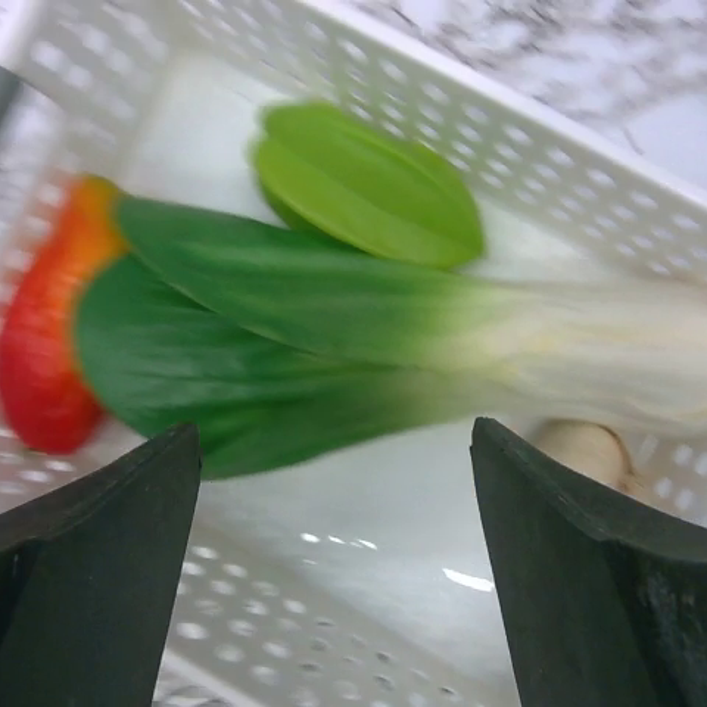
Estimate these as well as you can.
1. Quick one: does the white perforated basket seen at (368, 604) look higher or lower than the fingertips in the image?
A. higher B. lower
B.
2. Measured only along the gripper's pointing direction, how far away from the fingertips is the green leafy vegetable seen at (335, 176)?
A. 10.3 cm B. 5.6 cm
A.
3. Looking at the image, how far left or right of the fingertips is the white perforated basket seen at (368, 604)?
Right by 1.1 cm.
